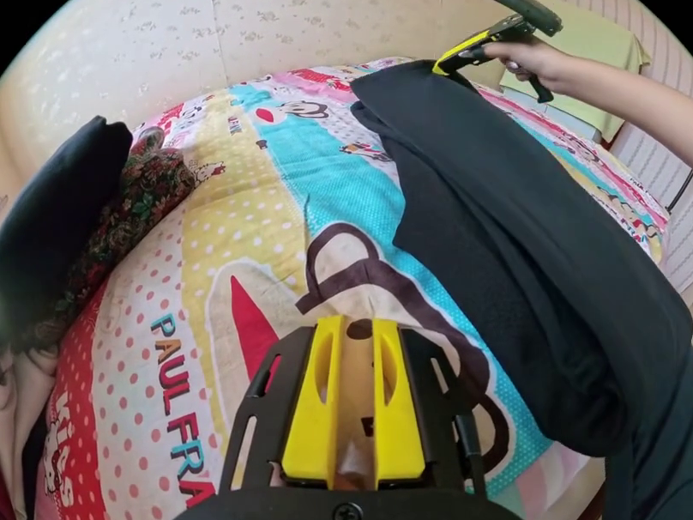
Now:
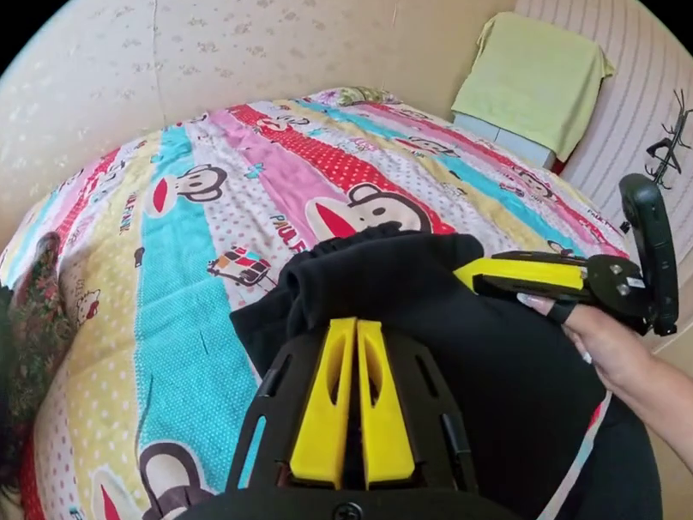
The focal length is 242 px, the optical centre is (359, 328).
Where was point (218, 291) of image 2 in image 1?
[358, 159]
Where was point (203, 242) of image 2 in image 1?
[327, 137]
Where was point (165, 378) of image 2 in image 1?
[322, 194]
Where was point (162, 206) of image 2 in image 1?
[272, 119]
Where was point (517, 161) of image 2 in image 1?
[567, 130]
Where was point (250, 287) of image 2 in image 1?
[384, 162]
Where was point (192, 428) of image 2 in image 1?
[361, 222]
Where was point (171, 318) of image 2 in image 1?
[318, 169]
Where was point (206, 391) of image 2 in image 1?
[370, 203]
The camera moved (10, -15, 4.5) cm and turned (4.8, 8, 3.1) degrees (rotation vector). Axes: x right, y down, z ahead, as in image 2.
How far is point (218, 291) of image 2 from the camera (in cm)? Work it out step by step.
In image 1: (358, 159)
Lens distortion: too large to triangulate
Estimated depth ≈ 23.2 cm
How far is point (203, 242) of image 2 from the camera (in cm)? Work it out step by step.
In image 1: (327, 137)
Lens distortion: too large to triangulate
Estimated depth ≈ 27.1 cm
